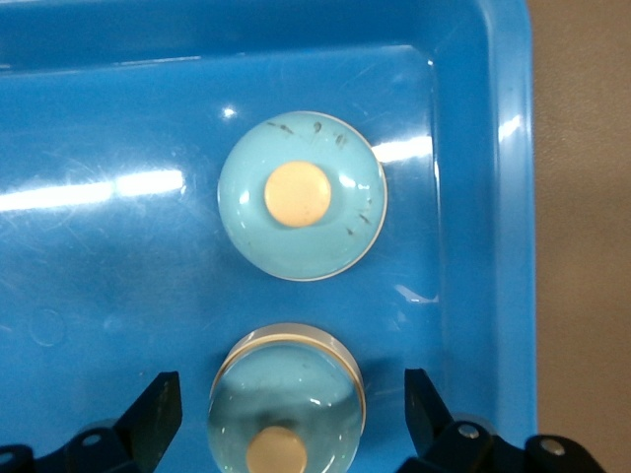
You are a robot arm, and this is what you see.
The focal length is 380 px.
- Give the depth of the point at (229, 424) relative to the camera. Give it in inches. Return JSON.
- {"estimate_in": 5.2}
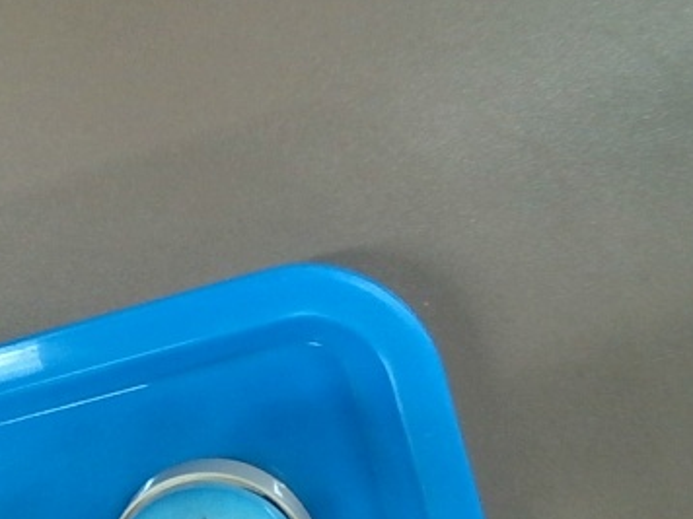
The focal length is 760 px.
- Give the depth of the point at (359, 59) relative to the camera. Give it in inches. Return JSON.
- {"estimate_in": 8.9}
